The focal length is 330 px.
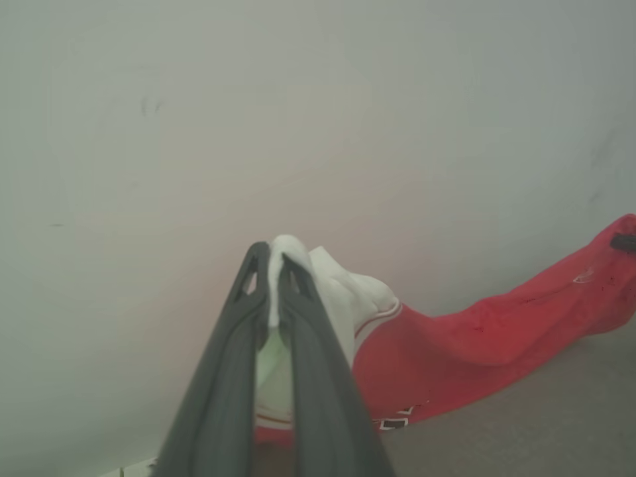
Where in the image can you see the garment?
(478, 331)

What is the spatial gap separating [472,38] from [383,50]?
0.114 meters

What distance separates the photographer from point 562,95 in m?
0.437

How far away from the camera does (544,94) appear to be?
42.5 centimetres

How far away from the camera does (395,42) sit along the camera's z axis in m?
0.328

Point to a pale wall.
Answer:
(194, 119)

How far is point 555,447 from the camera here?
0.798ft

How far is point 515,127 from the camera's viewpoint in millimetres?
427

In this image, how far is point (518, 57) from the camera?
392mm

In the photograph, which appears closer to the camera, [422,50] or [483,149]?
[422,50]

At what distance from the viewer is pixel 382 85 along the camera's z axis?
339 millimetres

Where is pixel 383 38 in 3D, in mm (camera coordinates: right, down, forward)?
(65, -198, 322)

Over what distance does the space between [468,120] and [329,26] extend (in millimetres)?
200

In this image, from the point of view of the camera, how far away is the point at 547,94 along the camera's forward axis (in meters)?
0.427

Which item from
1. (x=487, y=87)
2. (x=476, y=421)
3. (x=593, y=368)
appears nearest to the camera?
(x=476, y=421)

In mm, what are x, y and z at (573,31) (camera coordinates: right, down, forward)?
(315, -256, 408)

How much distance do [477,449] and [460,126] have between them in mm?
325

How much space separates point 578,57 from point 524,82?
0.306 feet
